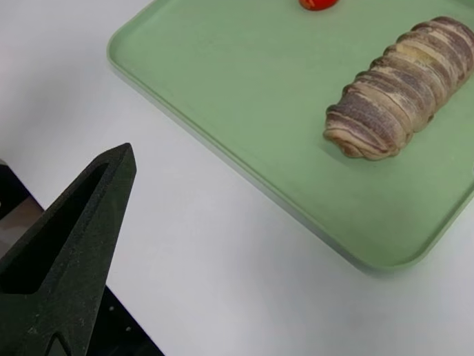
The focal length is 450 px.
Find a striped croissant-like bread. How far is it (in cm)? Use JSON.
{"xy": [391, 100], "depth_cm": 34.1}
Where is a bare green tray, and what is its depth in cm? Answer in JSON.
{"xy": [244, 61], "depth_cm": 44.0}
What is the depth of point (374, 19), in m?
0.435
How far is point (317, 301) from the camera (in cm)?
32.6
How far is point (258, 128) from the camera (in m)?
0.401
